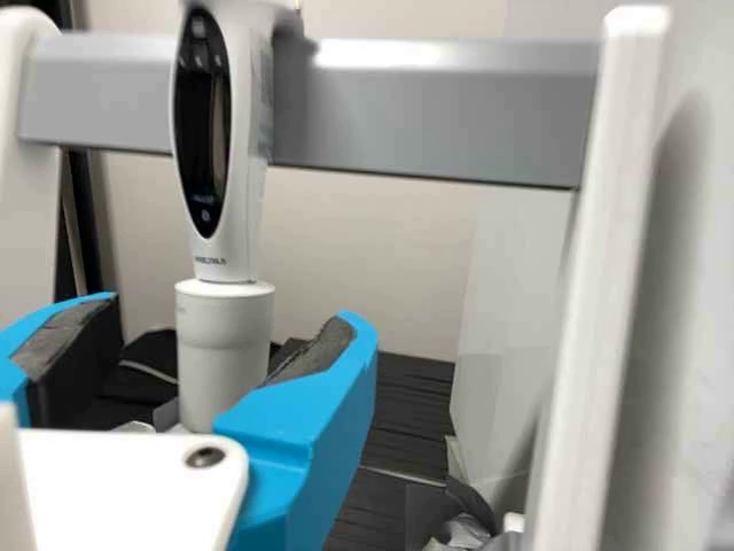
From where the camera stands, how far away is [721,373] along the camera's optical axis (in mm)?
164

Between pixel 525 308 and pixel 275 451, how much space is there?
27.0cm

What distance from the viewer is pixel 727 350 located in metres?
0.162

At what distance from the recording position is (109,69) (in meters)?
0.221

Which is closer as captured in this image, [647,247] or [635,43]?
[635,43]

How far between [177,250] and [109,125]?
2.804 ft

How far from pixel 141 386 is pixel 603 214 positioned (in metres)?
0.579

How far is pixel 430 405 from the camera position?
0.626 meters

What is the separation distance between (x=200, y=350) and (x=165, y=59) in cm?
12.5

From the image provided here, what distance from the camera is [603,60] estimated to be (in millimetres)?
170

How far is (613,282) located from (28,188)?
10.37 inches

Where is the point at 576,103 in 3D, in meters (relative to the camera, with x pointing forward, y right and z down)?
(0.173, 0.072, -0.059)

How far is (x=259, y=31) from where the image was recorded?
7.21 inches

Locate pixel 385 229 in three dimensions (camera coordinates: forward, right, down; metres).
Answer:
(0.902, 0.035, -0.086)

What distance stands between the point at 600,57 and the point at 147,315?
43.40 inches

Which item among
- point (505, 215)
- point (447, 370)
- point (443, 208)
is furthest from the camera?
point (443, 208)

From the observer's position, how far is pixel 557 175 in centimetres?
17.6

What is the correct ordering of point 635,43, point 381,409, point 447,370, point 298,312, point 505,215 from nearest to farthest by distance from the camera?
1. point 635,43
2. point 505,215
3. point 381,409
4. point 447,370
5. point 298,312

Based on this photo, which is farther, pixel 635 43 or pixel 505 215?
pixel 505 215

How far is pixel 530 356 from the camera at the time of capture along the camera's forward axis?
0.302 meters

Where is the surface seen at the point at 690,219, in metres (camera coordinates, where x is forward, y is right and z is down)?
(0.183, 0.117, -0.020)

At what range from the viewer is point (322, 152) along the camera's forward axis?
0.648 feet

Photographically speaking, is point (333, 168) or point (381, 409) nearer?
point (333, 168)
